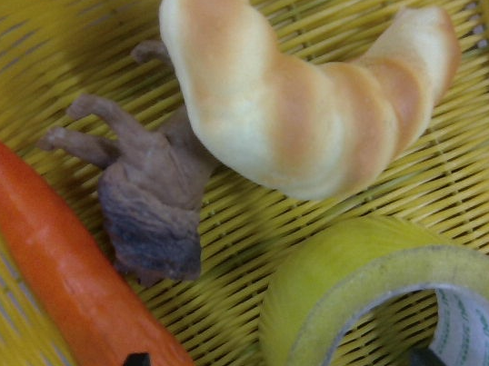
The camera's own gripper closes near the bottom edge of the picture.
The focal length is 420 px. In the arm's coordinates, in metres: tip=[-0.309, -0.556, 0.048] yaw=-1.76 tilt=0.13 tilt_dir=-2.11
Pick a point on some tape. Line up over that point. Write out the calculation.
Tape: at (364, 262)
Spot straight below the gripper: (270, 344)
Gap right in the picture: about 0.033 m
Gap up in the picture: about 0.036 m
Picture right, in the arm's axes = (cos(yaw), sin(yaw)) = (cos(-1.76), sin(-1.76)) = (-0.188, -0.982)
Picture up, in the arm's axes = (-sin(yaw), cos(yaw)) = (0.982, -0.188)
Move = gap right * picture right + gap up * picture up = 0.033 * (-0.188, -0.982) + 0.036 * (0.982, -0.188) = (0.029, -0.039) m
Goal = tip + move = (-0.309, -0.556) + (0.029, -0.039) = (-0.280, -0.595) m
Distance to move = sqrt(0.029^2 + (-0.039)^2) = 0.049 m
Lined up before the move (within 0.02 m)? 0.049 >= 0.02, so no
